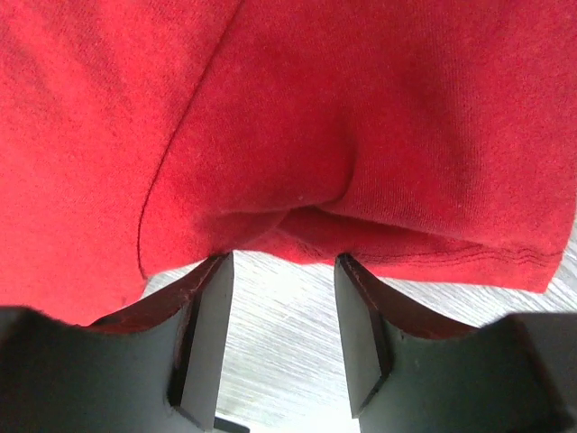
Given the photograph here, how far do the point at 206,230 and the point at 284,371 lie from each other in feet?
0.522

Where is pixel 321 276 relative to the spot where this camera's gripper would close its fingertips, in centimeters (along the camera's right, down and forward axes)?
(1.8, 1.1, 2.1)

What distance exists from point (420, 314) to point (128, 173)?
102 mm

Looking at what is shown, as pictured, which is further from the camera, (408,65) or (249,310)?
(249,310)

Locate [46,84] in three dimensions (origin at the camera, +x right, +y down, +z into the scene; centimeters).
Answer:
(-7.2, -3.9, 10.4)

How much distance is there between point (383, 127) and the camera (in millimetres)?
107

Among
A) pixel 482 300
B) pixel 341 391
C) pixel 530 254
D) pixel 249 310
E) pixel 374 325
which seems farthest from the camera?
pixel 341 391

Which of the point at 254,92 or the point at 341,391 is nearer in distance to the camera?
the point at 254,92

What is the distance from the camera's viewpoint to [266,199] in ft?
0.391

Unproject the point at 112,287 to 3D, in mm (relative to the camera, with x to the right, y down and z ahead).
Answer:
(-83, 33, 164)

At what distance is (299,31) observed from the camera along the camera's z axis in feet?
0.294

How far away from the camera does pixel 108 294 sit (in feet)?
0.554

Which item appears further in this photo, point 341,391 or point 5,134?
point 341,391

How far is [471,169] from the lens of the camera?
4.18 inches

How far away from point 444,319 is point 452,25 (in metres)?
0.071

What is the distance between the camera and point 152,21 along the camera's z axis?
0.294ft

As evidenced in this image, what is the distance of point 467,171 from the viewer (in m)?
0.107

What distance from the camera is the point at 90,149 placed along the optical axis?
11.7cm

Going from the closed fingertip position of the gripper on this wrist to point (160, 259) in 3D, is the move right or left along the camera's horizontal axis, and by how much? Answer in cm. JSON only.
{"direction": "left", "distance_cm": 5.0}

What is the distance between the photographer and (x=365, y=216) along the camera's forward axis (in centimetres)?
12.2

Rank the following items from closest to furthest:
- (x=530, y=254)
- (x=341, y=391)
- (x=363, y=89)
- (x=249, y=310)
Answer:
(x=363, y=89)
(x=530, y=254)
(x=249, y=310)
(x=341, y=391)

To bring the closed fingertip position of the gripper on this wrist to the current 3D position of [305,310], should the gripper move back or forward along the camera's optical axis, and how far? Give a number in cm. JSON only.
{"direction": "forward", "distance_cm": 4.4}

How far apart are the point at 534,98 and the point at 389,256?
2.76 inches

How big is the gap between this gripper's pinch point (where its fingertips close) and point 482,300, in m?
0.105

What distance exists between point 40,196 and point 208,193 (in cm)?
6.8

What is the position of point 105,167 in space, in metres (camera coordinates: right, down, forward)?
(-0.064, -0.017, 0.121)

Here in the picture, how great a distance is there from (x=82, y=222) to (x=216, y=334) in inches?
2.86
